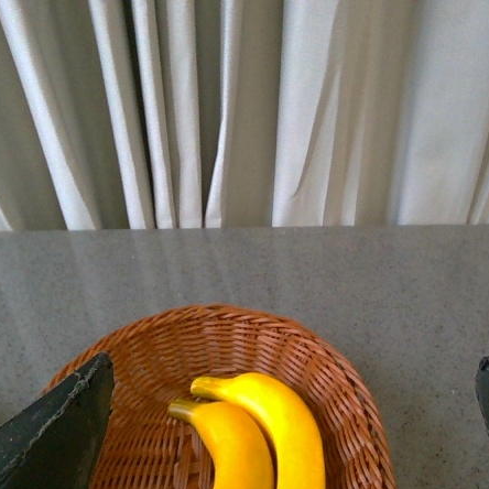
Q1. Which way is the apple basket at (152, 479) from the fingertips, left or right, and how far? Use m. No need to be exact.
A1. Maybe 0.08 m to the left.

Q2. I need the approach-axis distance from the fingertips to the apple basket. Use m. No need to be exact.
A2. The apple basket: 0.12 m.

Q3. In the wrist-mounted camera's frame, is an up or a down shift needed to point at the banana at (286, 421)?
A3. The gripper should go down.

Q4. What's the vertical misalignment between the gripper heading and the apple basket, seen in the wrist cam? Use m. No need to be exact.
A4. 0.21 m down in the tool frame.

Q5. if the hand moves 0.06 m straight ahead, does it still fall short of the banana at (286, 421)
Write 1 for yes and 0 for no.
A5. 1

